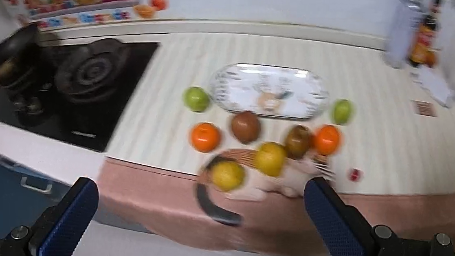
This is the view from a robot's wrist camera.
Input: Depth to the plate located at 265,90, please. Answer in cm. A rough figure will do.
Output: Around 59 cm.
Input: Please tell me the depth of the black gas hob located at 43,110 as seen from the camera. Answer in cm. A rough figure will do.
Output: Around 67 cm.
Input: How wide must the gripper open to fit around the orange located at 204,136, in cm? A rough figure will do.
Output: Around 6 cm.
Input: From the camera, how far is the green apple located at 195,98, in cm? A rough figure will do.
Output: Around 56 cm.
